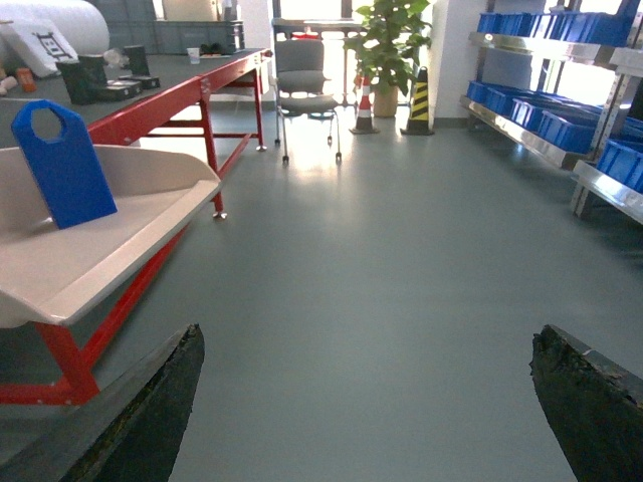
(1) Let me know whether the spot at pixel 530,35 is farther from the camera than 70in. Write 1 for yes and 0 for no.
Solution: 1
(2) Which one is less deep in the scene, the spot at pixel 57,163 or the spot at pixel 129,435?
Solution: the spot at pixel 129,435
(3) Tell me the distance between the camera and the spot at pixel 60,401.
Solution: 44.4in
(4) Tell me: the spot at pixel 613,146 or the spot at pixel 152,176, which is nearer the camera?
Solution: the spot at pixel 152,176
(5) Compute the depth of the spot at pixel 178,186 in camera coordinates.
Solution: 14.6in
